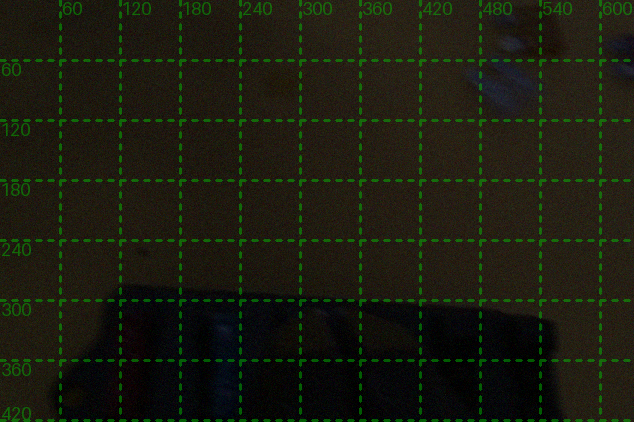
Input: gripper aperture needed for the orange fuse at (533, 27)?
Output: About 0.7 inches.
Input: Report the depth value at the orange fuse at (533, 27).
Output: About 7.5 inches.
